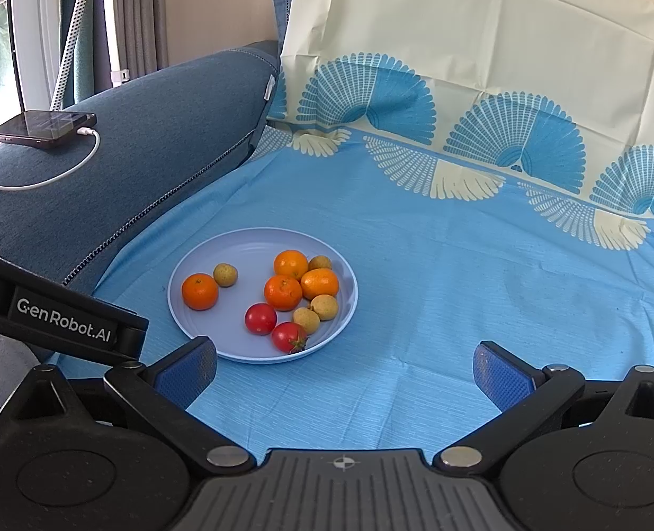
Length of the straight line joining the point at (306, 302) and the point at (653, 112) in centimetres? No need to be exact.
68 cm

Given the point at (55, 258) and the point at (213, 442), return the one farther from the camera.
the point at (55, 258)

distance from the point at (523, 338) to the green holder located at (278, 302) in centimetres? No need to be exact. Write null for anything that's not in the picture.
null

